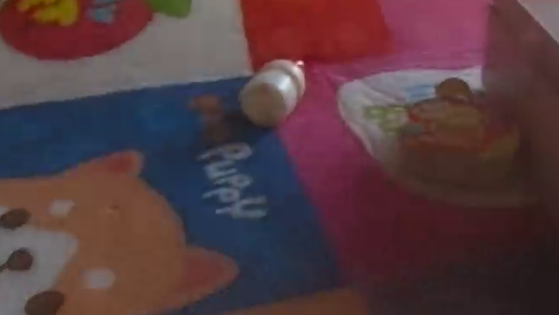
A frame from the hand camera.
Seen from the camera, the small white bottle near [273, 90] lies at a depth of 32.4 cm.
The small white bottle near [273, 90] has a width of 2.8 cm.
